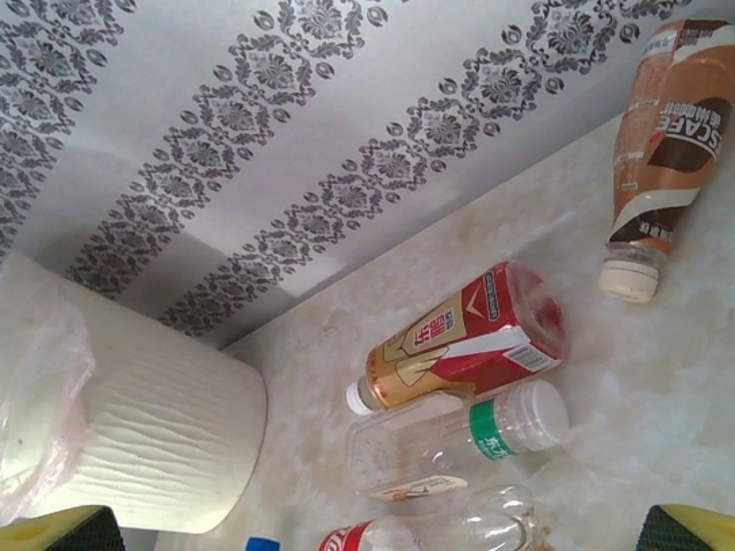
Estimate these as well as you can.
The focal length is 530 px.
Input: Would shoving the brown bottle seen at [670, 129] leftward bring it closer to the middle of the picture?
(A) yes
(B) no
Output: (A)
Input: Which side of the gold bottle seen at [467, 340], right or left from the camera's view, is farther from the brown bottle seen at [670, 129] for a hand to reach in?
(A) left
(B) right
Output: (A)
